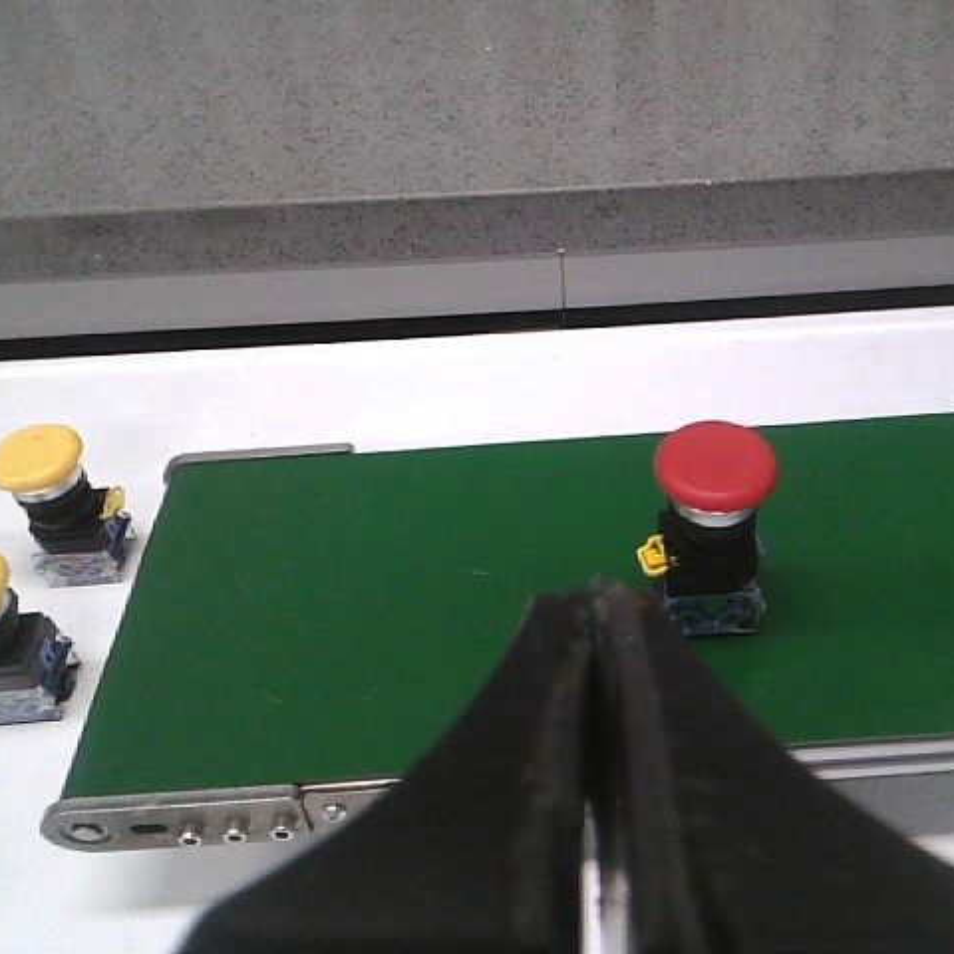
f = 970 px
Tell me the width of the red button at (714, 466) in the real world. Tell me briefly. The width across the red button at (714, 466) works out to 3.8 centimetres.
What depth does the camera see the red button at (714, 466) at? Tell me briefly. In this image, the depth of the red button at (714, 466) is roughly 30.8 centimetres.
